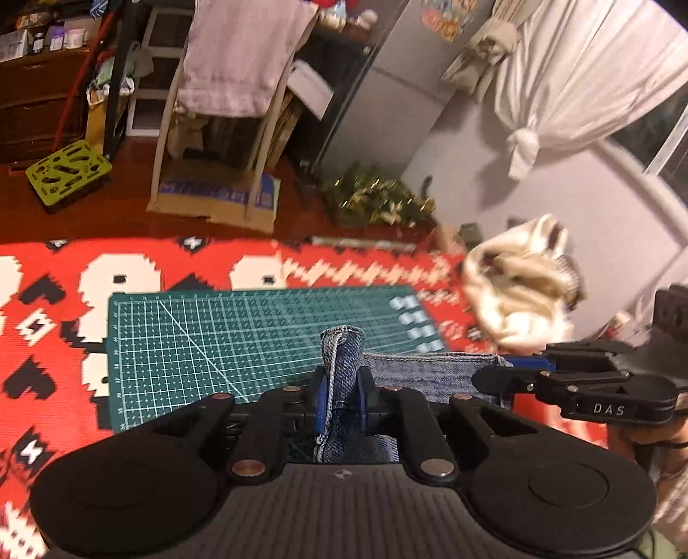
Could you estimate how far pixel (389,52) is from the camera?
100.8 cm.
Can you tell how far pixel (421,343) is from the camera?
30.3 cm.
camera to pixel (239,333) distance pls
22.5 cm.
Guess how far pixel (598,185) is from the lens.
88.6 cm.
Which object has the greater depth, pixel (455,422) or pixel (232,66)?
Pixel (232,66).
